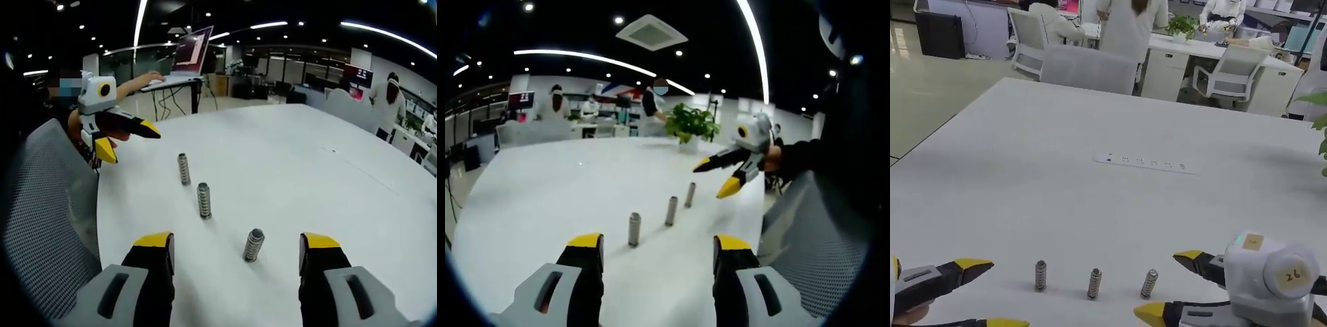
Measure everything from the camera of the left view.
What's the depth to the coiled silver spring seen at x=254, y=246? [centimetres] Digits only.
14.0

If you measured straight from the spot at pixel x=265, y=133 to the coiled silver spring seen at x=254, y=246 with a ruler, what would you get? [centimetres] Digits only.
40.6

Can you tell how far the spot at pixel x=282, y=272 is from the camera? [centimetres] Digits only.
14.4

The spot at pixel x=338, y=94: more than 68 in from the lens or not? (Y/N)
N

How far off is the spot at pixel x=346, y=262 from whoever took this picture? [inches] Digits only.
2.0

